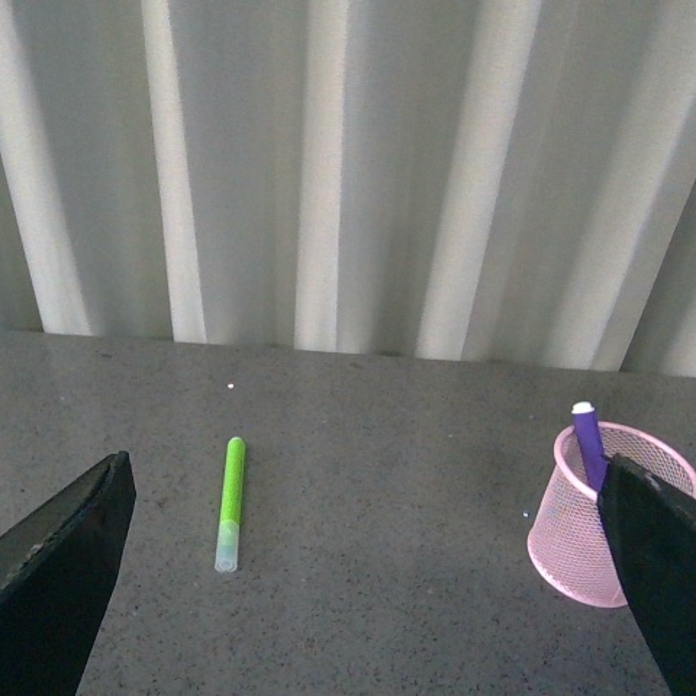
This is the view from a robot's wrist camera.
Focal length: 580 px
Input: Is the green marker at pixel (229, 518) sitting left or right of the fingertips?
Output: left
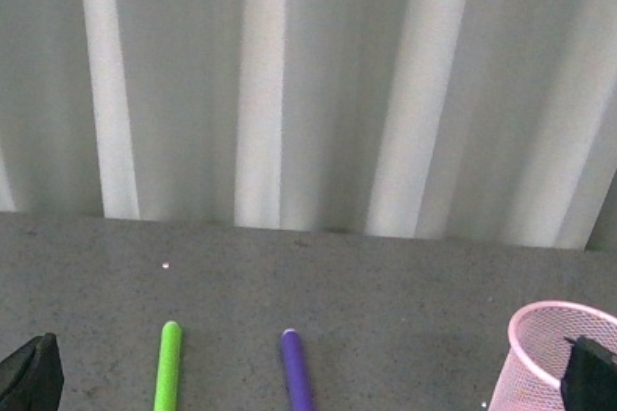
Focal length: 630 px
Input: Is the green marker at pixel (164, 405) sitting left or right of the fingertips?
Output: left
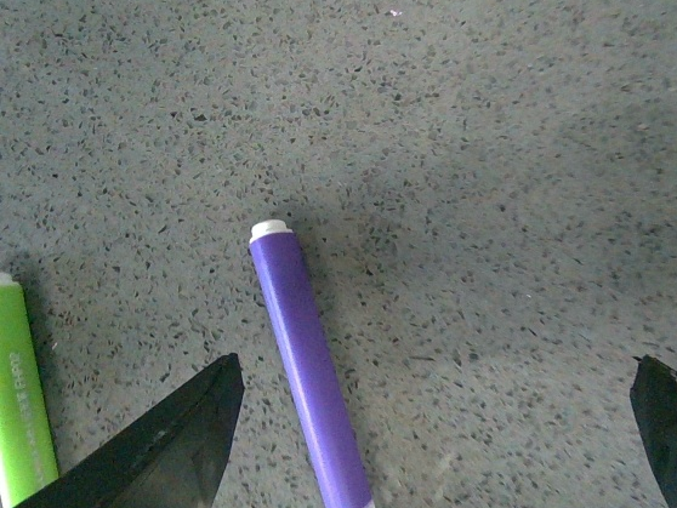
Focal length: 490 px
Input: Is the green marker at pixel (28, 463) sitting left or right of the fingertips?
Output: left
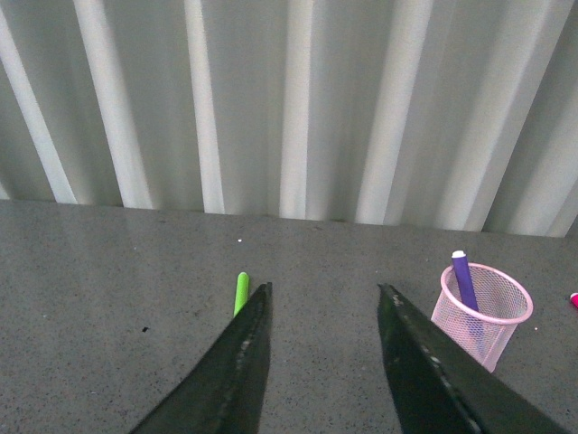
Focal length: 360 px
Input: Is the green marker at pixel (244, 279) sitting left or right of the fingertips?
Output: left
